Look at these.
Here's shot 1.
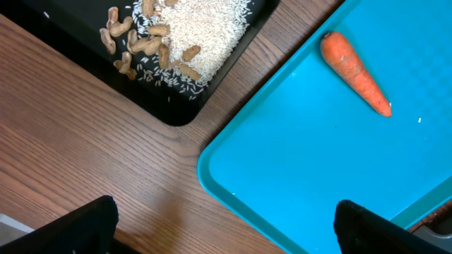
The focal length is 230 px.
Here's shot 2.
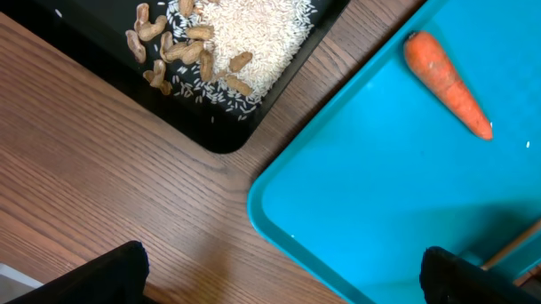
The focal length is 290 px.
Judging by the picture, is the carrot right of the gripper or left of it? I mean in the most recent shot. right
